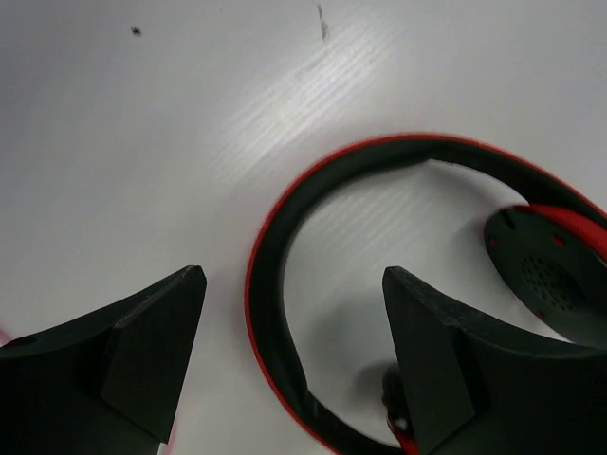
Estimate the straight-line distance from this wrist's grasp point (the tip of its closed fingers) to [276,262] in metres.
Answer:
0.03

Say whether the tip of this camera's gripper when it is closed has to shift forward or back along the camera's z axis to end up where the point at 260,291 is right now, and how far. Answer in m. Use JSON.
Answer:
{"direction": "forward", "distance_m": 0.027}

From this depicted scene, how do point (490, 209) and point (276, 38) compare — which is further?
point (490, 209)

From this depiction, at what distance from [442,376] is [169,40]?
0.20 metres

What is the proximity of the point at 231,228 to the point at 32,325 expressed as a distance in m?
0.12

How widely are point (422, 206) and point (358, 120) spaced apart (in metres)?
0.06

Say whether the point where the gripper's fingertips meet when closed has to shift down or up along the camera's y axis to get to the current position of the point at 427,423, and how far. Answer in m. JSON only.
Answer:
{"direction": "down", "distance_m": 0.034}

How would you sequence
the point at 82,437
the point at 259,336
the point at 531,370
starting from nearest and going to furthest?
the point at 531,370 → the point at 82,437 → the point at 259,336

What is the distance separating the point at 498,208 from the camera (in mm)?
220

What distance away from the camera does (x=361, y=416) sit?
0.734 ft

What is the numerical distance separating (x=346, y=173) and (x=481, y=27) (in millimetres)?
123

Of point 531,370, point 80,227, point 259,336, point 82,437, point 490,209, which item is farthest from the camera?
point 490,209

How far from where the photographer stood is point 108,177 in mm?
197

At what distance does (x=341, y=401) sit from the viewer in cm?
22.2

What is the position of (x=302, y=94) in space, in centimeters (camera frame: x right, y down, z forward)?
(-0.2, -7.6, 20.3)

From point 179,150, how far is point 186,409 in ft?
0.48

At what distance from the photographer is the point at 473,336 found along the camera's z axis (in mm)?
76

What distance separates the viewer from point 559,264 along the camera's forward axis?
0.17 metres

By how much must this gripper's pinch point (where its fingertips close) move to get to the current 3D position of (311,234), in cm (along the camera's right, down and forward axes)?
(0.9, -1.5, 6.1)

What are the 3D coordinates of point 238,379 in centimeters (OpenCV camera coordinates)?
(-3.9, 8.5, 21.4)

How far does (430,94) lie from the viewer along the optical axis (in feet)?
0.69

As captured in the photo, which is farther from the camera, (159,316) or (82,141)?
(82,141)

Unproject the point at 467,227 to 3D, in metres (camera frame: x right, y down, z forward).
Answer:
(0.095, -0.003, 0.219)

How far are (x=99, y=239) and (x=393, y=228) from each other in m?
0.16

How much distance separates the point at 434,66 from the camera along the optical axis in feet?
0.69

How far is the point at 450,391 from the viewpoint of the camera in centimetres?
8.0
